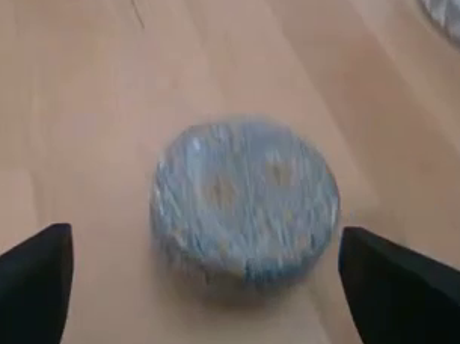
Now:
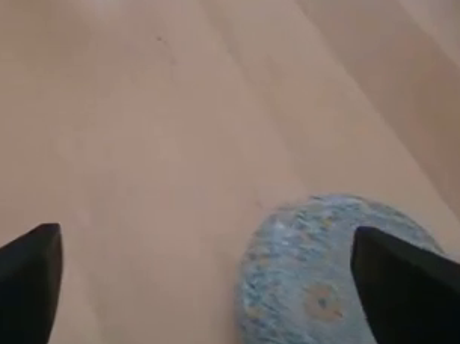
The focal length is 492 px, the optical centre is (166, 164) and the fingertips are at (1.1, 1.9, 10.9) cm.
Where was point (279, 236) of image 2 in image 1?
[194, 144]
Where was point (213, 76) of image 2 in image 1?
[174, 38]
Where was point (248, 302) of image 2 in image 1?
[159, 192]
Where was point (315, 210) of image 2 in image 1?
[227, 124]
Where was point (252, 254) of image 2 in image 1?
[168, 154]
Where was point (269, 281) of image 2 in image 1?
[176, 173]
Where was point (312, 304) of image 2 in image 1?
[209, 192]
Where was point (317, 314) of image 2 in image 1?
[211, 199]
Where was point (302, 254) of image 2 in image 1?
[209, 155]
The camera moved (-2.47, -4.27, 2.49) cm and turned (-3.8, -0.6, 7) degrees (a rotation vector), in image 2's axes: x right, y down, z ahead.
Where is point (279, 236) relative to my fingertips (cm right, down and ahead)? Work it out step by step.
Match in image 1: (194, 144)
Lens distortion: small
Corrected for the turn = (194, 144) rotated by (3.8, 0.6, -7) degrees = (195, 108)
Shift in y = 108 - 236 = -128 px
Pixels from centre = 108 - 164 = -56 px
Depth = (focal length * move down - pixels from centre * move ahead) / shift = (492 * (-4.27) - (-56) * 2.49) / (-128) = (-2100.84 - (-139.44)) / (-128) = -1961.4 / (-128) = 15.3 cm
Right of the camera = (x - centre x) * depth / focal length = (279 - 166) * 15.3 / 492 = 3.5 cm
Down from the camera = (y - centre y) * depth / focal length = (236 - 164) * 15.3 / 492 = 2.2 cm
Offset = (right, down, depth) - fingertips = (3.5, 2.2, 15.3) - (1.1, 1.9, 10.9) = (2.4, 0.3, 4.4) cm
Between the fingers? no
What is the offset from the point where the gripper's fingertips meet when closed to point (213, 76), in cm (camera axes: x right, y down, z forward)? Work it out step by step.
Match in image 1: (174, 38)
Lens distortion: small
Corrected for the turn = (174, 38) rotated by (3.8, 0.6, -7) degrees = (162, 2)
Shift in y = 2 - 76 = -74 px
Pixels from centre = 2 - 164 = -162 px
Depth = (focal length * move down - pixels from centre * move ahead) / shift = (492 * (-4.27) - (-162) * 2.49) / (-74) = (-2100.84 - (-403.38)) / (-74) = -1697.46 / (-74) = 22.9 cm
Right of the camera = (x - centre x) * depth / focal length = (213 - 166) * 22.9 / 492 = 2.2 cm
Down from the camera = (y - centre y) * depth / focal length = (76 - 164) * 22.9 / 492 = -4.1 cm
Offset = (right, down, depth) - fingertips = (2.2, -4.1, 22.9) - (1.1, 1.9, 10.9) = (1.1, -6.0, 12.0) cm
Between the fingers? no
